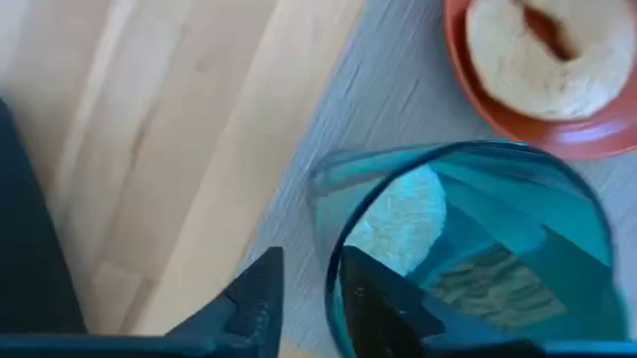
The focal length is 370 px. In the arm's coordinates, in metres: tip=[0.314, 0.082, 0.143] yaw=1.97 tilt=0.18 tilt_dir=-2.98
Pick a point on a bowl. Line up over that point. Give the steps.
Bowl: pixel (597, 136)
Where the gripper would land: (282, 185)
Offset right in the image: about 0.208 m
Offset up in the image: about 0.034 m
Image right, in the arm's axes = (cos(yaw), sin(yaw)) = (cos(1.97), sin(1.97)) = (-0.389, 0.921)
Image up, in the arm's axes = (-sin(yaw), cos(yaw)) = (-0.921, -0.389)
Move = offset right * image right + offset up * image up = 0.208 * (-0.389, 0.921) + 0.034 * (-0.921, -0.389) = (-0.112, 0.178) m
New position = tip + move = (0.314, 0.082) + (-0.112, 0.178) = (0.202, 0.260) m
Length of the move = sqrt((-0.112)^2 + 0.178^2) = 0.210 m
Already lined up (within 0.02 m)? 0.210 >= 0.02, so no
